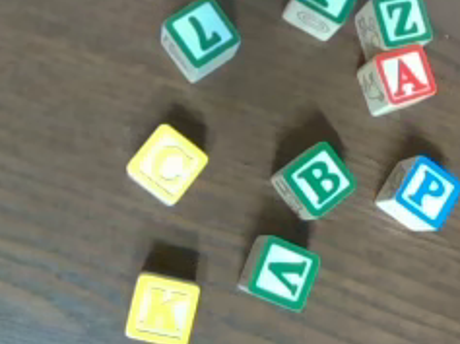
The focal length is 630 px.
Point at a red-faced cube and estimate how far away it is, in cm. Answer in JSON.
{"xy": [394, 76], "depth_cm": 34.1}
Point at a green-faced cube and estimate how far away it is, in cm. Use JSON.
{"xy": [200, 37], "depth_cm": 32.1}
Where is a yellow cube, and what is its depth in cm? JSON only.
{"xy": [169, 162], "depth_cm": 31.2}
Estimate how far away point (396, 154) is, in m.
0.369
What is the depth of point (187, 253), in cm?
33.7
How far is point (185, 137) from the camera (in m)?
0.343
